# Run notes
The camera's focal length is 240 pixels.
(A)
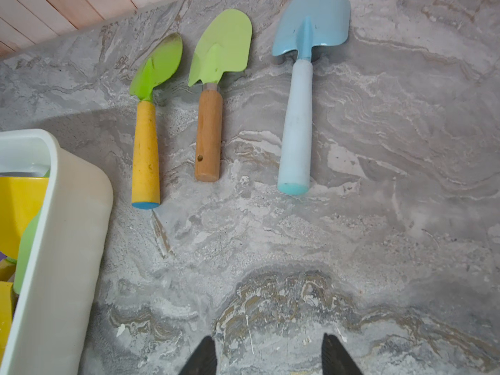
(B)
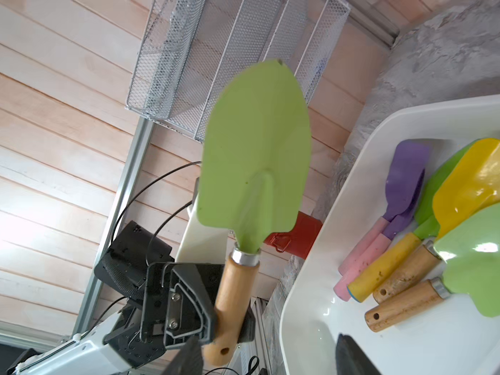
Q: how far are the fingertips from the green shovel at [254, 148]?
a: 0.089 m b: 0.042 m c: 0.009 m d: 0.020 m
a: 0.089 m
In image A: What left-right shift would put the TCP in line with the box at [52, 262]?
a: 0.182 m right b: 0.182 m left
b: 0.182 m left
